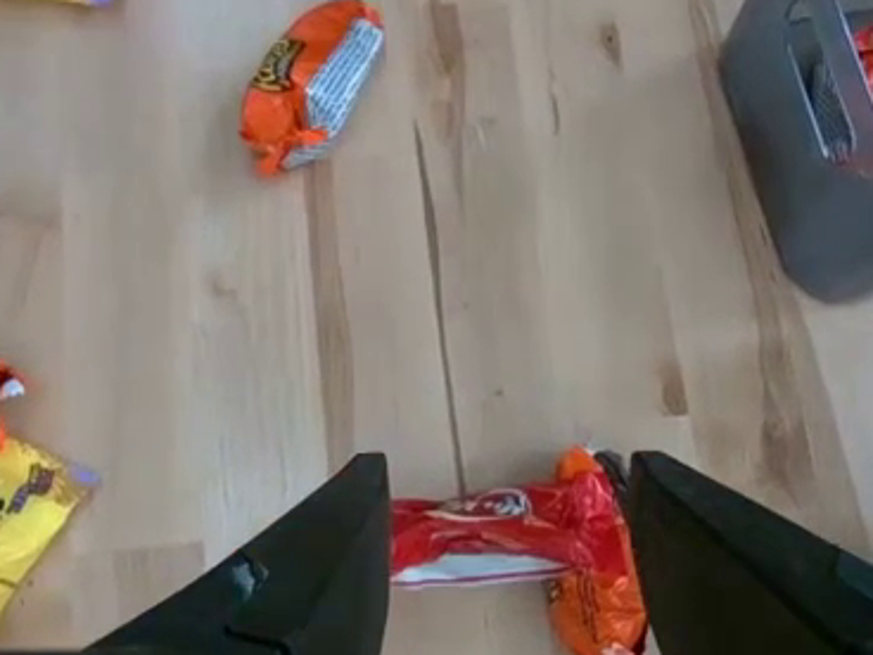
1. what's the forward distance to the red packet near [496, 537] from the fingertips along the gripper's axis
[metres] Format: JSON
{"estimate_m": 0.112}
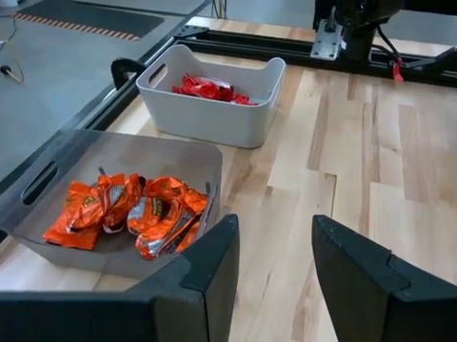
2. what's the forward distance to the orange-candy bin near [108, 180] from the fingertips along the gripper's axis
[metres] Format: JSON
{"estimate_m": 0.215}
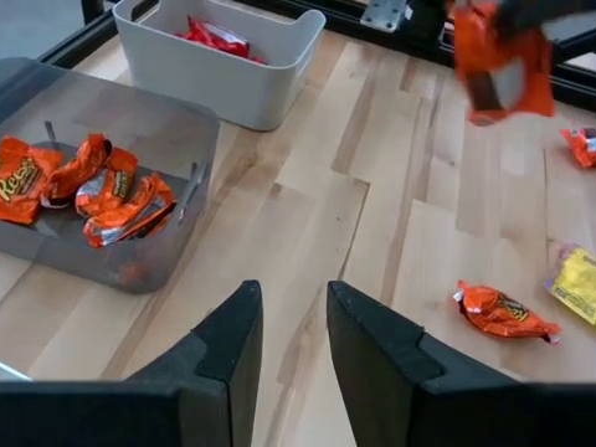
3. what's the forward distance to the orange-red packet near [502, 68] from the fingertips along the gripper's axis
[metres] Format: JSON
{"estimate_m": 0.119}
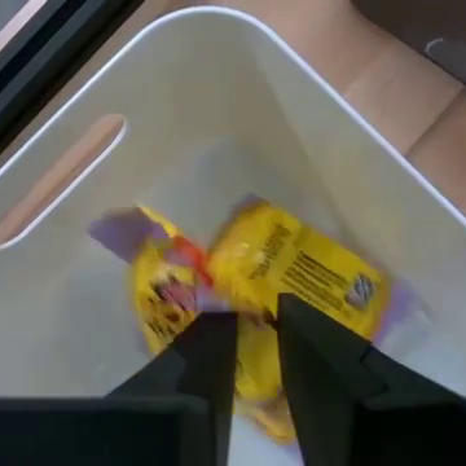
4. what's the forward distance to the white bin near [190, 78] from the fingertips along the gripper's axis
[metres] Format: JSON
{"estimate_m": 0.039}
